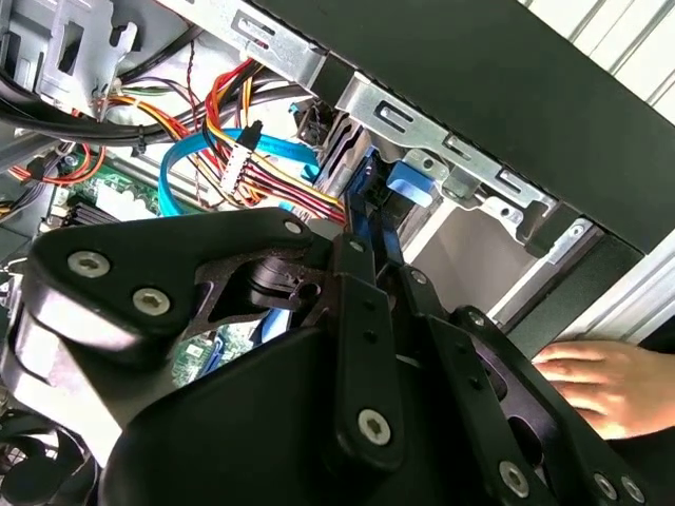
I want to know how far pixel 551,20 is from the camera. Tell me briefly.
Seen from the camera, pixel 551,20 lies at a depth of 10.5 in.
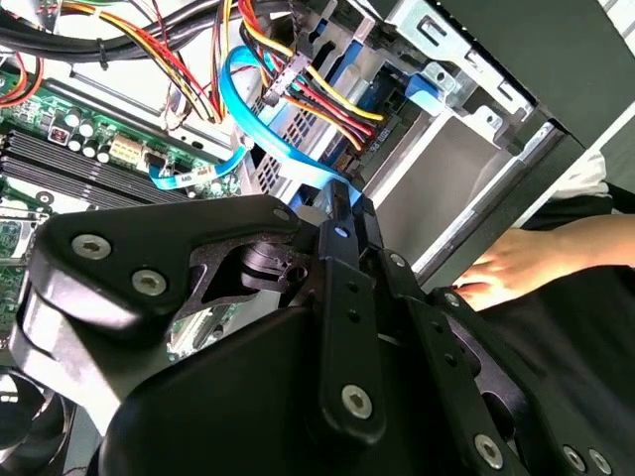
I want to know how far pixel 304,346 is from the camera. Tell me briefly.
Seen from the camera, pixel 304,346 lies at a depth of 3.2 in.
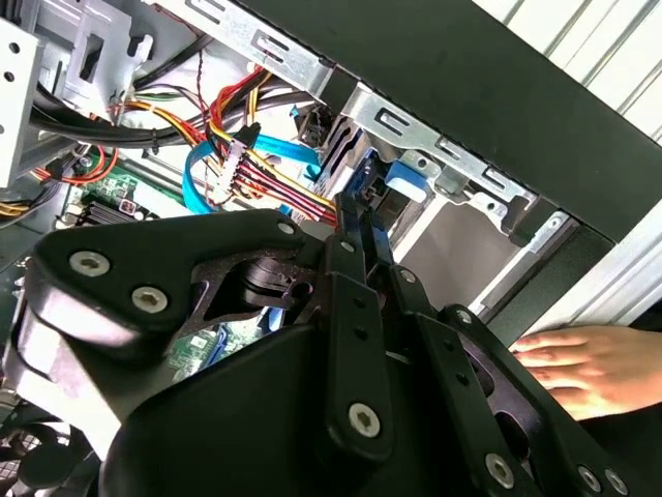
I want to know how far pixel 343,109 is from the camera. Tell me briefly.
Seen from the camera, pixel 343,109 lies at a depth of 5.5 in.
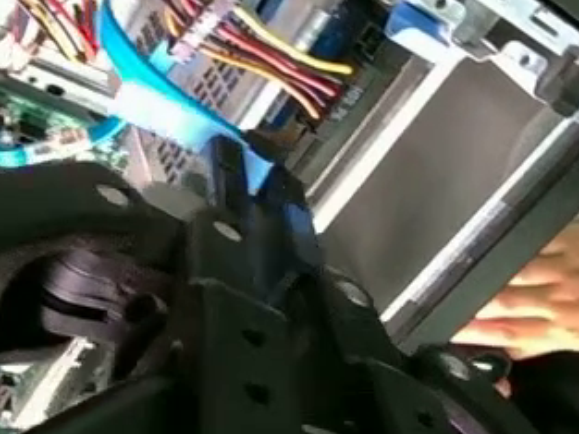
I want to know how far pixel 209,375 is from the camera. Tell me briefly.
Seen from the camera, pixel 209,375 lies at a depth of 3.2 in.
